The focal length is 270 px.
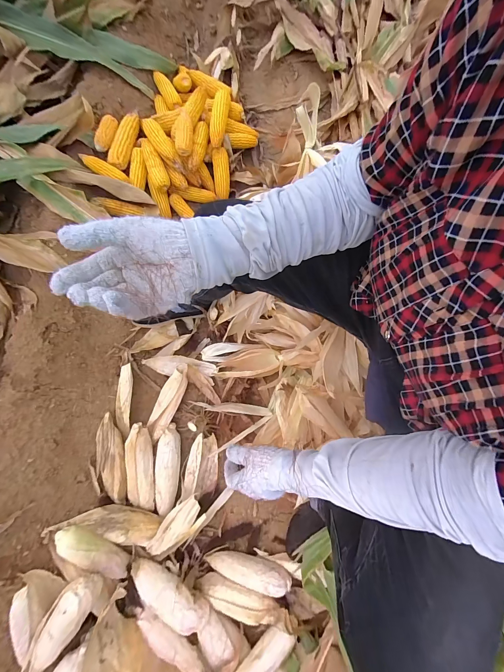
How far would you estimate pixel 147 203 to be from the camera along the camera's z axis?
86.2 centimetres

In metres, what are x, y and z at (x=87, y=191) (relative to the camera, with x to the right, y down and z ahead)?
(-0.482, -0.438, 0.829)

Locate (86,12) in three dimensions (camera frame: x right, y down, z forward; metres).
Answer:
(-0.516, -1.028, 0.837)

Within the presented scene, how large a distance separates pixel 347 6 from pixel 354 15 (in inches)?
1.67

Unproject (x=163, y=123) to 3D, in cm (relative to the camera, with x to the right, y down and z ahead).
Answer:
(-29.5, -73.7, 91.5)

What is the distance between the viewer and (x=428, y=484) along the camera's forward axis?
0.300 m

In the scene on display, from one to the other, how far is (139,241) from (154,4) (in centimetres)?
138.6

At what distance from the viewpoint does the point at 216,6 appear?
1067mm

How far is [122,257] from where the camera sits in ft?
1.002

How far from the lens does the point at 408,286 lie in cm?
26.8

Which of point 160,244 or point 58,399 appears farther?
point 58,399

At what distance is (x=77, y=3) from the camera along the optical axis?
81.2 cm

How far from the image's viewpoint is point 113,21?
91.6 cm

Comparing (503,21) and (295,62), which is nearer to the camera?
(503,21)

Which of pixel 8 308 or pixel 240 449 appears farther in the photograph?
pixel 8 308

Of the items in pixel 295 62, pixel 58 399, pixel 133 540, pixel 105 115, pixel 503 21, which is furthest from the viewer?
pixel 295 62

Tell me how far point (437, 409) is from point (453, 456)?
0.202ft

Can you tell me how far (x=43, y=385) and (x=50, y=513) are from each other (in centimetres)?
29.8

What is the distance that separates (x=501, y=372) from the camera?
0.640ft

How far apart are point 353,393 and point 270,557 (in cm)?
45.4

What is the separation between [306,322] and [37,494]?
2.431ft

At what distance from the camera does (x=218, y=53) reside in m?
1.011

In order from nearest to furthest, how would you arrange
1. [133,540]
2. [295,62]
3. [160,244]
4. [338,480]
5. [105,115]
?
1. [160,244]
2. [338,480]
3. [133,540]
4. [105,115]
5. [295,62]
